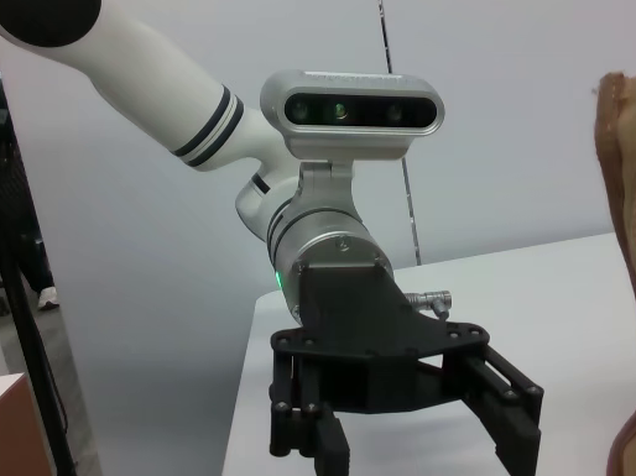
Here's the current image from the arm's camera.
If you stretched a string from the dark stand at (14, 293) straight to point (457, 183), how long would it be (m)? Leave out the unit. -> 1.252
Does the camera see the dark stand at (14, 293) from a shorter distance than point (457, 183)? -> No
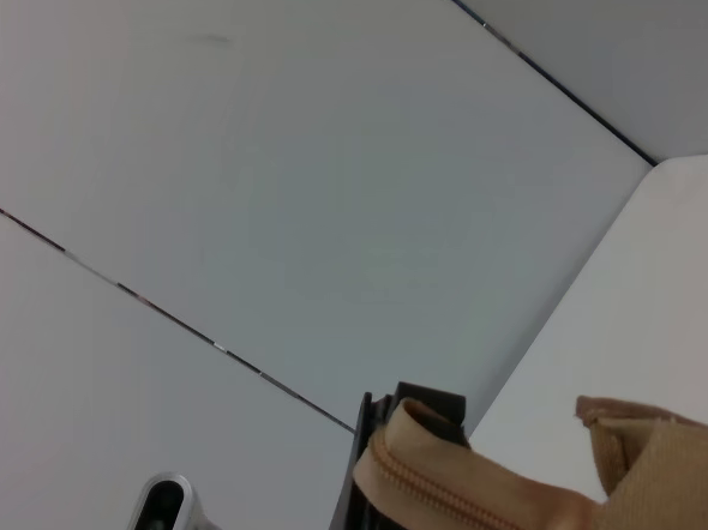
If you stretched a string from point (383, 368) straight to point (239, 160), how long would it be (m)? Leave out the unit. -> 0.252
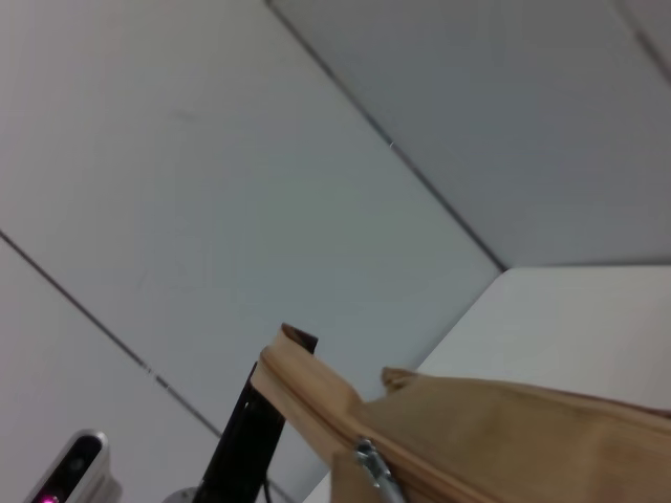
If you stretched a string from point (336, 165) straight to point (323, 214), how long would it be (m)? Leave out the unit. -> 0.065
